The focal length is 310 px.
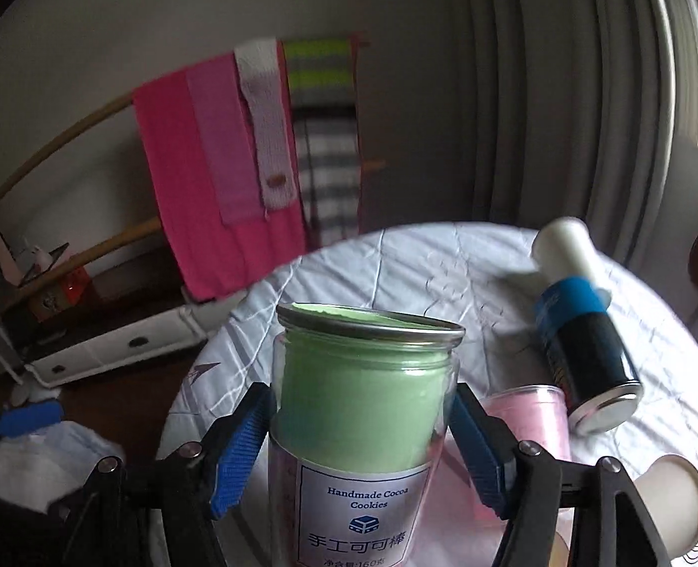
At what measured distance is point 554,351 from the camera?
18.4cm

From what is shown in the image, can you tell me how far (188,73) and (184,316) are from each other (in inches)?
34.29

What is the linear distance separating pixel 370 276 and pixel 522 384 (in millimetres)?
191

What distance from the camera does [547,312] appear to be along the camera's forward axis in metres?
0.20

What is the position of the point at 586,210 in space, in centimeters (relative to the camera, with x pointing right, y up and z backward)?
(65.3, 22.0, -65.6)

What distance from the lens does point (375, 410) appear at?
0.08m

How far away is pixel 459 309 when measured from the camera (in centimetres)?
27.6

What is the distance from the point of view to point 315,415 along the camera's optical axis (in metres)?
0.08

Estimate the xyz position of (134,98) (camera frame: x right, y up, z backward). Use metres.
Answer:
(-0.658, 0.587, -0.651)

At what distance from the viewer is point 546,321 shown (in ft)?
0.67

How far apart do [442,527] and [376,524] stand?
0.308 ft

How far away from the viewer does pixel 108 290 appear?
1.05 meters

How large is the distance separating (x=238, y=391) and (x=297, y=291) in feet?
0.42

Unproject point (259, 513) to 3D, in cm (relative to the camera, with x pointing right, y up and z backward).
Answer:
(-5.7, -14.1, -14.6)

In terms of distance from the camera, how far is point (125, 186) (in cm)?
102.6

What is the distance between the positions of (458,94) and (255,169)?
0.89 meters

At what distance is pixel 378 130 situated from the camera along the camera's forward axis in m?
1.17

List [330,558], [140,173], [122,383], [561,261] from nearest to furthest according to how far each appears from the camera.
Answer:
1. [330,558]
2. [561,261]
3. [140,173]
4. [122,383]

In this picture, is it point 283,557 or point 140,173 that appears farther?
point 140,173

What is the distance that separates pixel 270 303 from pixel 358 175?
0.77 meters

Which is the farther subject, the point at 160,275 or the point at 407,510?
the point at 160,275

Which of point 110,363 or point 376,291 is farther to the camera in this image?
point 110,363

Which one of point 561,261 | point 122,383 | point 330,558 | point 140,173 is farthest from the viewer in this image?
point 122,383
